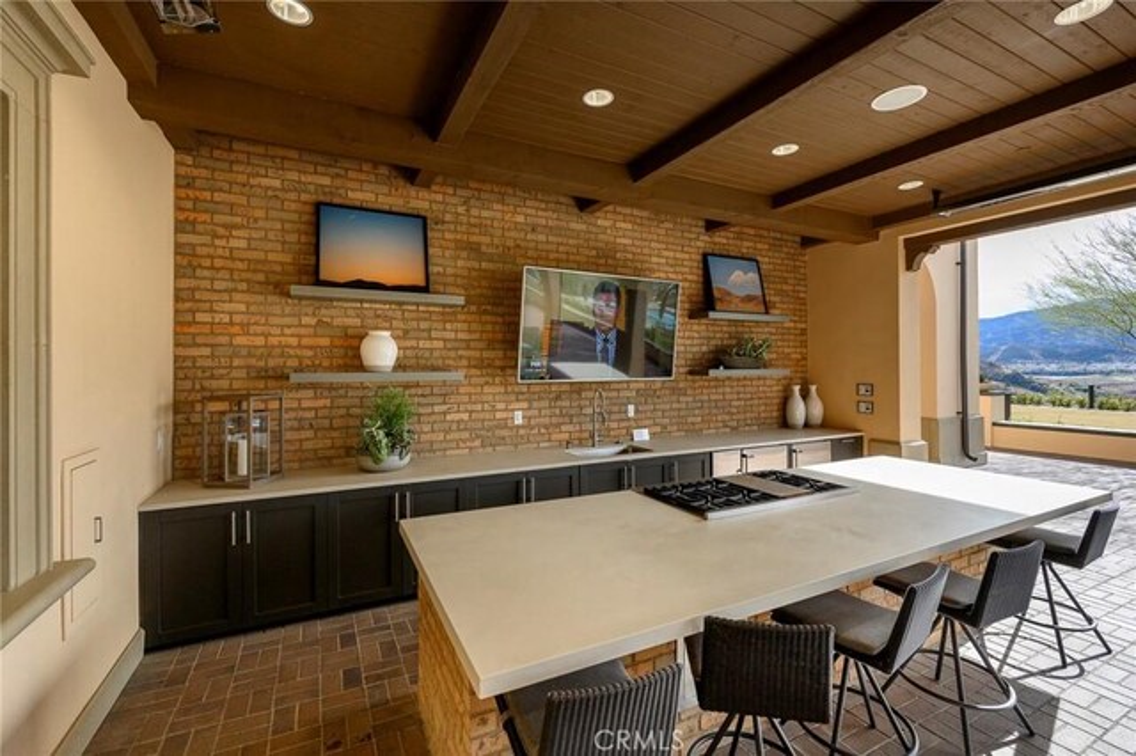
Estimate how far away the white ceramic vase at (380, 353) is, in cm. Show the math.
Edge pixels: (378, 330), (378, 372)
Physical span ≈ 28.5 cm
Apparent span = 372 - 330 = 42 px
Focal length ≈ 510 px
Distance = focal length · physical span / apparent span = 510 · 28.5 / 42 = 346.1 cm
